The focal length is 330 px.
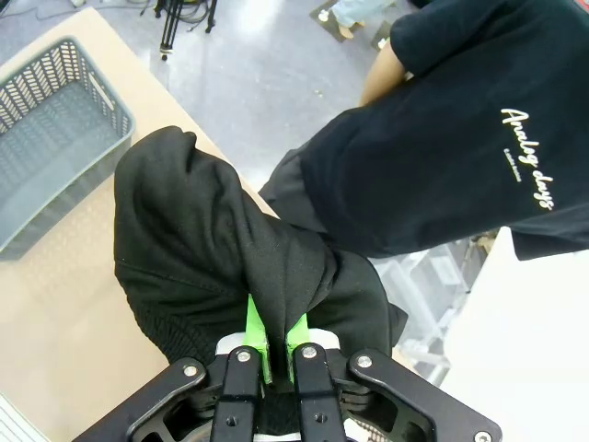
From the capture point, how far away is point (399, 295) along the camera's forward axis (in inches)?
68.32

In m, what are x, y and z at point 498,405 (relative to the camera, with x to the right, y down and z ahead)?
(0.675, 0.586, 0.853)

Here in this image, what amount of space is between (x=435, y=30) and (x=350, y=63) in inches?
68.06

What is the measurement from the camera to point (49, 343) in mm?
416

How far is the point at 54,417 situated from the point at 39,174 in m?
0.412

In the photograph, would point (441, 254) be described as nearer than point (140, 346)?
No

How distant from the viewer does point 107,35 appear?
1.659 ft

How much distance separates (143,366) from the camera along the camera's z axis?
47.8cm

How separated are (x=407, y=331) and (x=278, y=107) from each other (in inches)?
55.67

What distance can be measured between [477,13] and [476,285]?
742 mm

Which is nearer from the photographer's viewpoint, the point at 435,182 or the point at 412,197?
the point at 435,182

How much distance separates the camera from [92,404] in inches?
16.91

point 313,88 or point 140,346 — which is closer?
point 140,346

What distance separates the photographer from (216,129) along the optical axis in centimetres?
150.3

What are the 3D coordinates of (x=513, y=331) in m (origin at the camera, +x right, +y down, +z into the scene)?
(0.736, 0.344, 0.920)

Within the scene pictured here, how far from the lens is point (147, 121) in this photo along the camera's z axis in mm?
529

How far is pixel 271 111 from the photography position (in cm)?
163.0

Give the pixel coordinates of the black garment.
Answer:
(212, 248)
